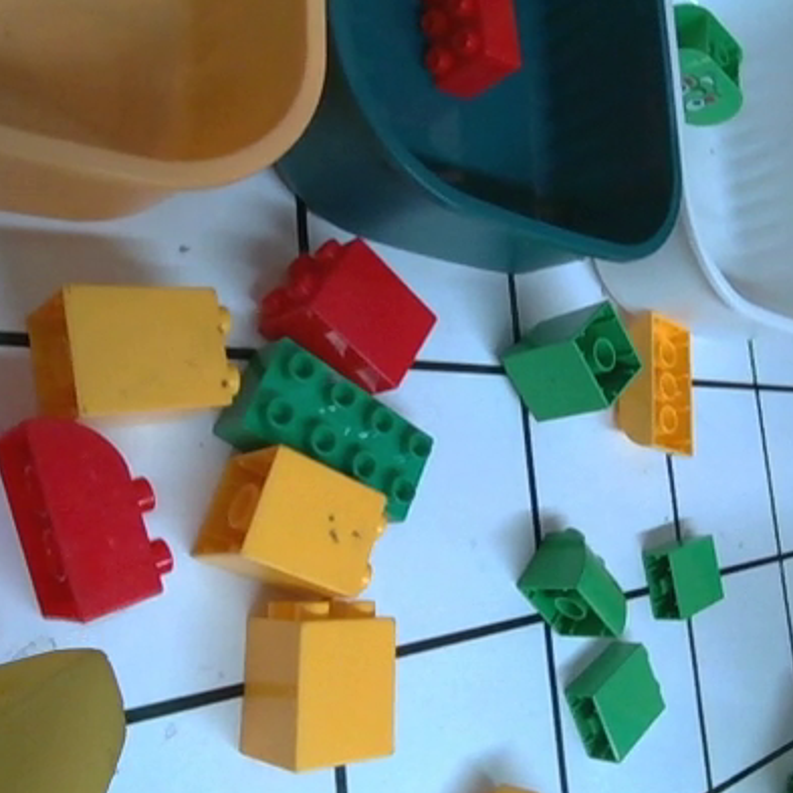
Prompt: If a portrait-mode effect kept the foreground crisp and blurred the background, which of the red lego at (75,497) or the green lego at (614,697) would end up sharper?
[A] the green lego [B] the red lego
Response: B

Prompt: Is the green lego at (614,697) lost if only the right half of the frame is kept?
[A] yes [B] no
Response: B

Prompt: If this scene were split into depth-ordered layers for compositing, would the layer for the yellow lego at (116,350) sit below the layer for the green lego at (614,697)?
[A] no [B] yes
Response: A

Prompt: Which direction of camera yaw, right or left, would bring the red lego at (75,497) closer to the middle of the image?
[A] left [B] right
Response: A

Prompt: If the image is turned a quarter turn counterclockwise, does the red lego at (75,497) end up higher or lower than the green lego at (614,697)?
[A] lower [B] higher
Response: A

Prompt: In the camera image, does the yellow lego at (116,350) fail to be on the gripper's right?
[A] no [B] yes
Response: B

